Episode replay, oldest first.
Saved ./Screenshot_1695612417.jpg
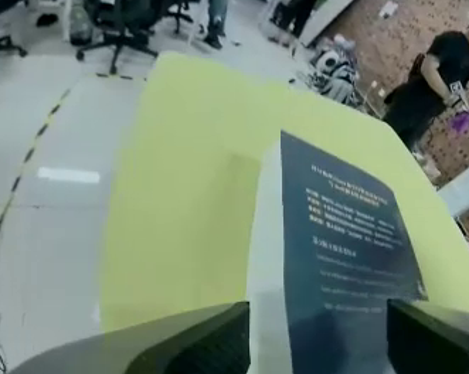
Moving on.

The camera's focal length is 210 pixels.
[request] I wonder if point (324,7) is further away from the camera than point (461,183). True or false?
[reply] True.
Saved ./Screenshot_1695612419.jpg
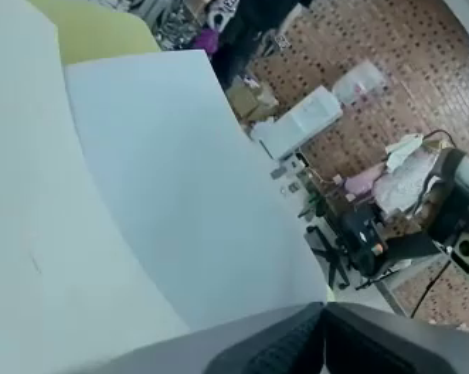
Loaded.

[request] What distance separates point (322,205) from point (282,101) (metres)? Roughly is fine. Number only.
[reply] 1.3
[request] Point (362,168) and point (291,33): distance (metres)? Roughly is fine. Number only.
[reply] 1.7
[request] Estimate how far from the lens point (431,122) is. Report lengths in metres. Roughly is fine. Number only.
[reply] 1.5
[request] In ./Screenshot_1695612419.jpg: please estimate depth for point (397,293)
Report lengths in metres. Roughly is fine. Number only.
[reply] 1.9
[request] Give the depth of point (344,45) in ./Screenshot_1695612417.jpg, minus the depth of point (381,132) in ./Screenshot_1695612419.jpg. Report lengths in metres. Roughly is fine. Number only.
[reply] 1.3
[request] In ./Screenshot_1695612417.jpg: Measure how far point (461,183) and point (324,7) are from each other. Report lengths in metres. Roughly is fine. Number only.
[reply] 4.4
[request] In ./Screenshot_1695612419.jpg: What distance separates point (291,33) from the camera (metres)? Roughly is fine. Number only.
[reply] 2.1
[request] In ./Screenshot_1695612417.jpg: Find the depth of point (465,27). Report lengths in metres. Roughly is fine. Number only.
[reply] 1.3
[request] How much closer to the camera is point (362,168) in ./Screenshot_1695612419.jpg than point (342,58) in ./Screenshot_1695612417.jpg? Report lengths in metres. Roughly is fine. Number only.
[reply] 1.0
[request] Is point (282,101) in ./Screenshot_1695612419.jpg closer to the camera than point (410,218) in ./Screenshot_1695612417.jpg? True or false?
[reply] False.
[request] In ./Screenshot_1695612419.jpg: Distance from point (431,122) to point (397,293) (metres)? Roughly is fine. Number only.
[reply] 2.1
